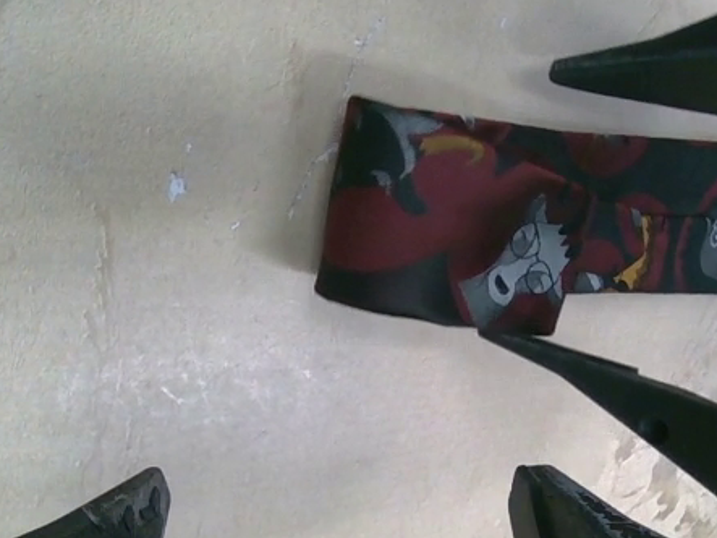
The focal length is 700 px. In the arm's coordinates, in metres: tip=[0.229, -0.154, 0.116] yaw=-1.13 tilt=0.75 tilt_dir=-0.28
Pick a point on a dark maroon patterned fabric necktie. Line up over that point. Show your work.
Dark maroon patterned fabric necktie: pixel (496, 217)
Spot straight below the gripper: (197, 359)
Offset right in the picture ≈ 0.083 m
Offset up in the picture ≈ 0.047 m
Picture right, in the arm's axes = (cos(yaw), sin(yaw)) = (cos(-1.13), sin(-1.13)) = (0.427, -0.904)
Picture up, in the arm's axes = (-sin(yaw), cos(yaw)) = (0.904, 0.427)
Move = offset right * picture right + offset up * picture up = 0.083 * (0.427, -0.904) + 0.047 * (0.904, 0.427) = (0.078, -0.055) m
New position = tip + move = (0.229, -0.154) + (0.078, -0.055) = (0.307, -0.209) m
Length of the move = sqrt(0.078^2 + (-0.055)^2) = 0.095 m
Lined up already (within 0.02 m)? 0.095 >= 0.02, so no
